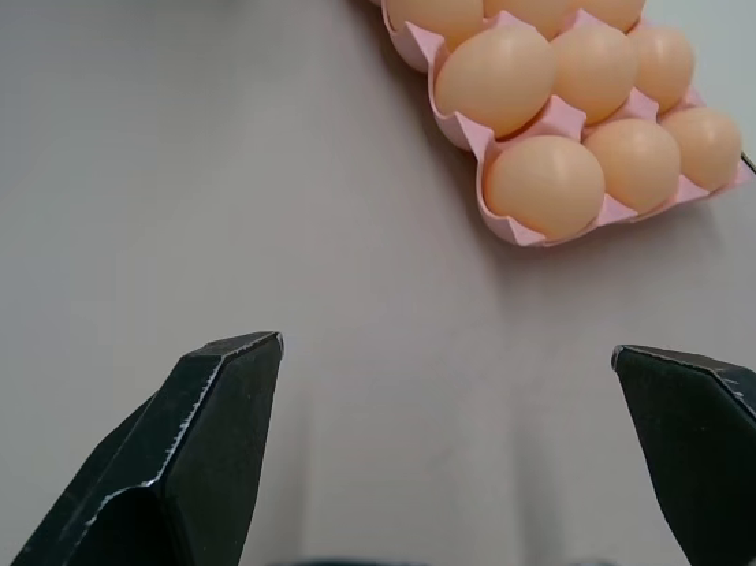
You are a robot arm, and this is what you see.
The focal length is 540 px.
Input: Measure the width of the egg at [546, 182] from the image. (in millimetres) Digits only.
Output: 40
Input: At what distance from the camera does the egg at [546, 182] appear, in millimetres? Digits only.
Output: 187
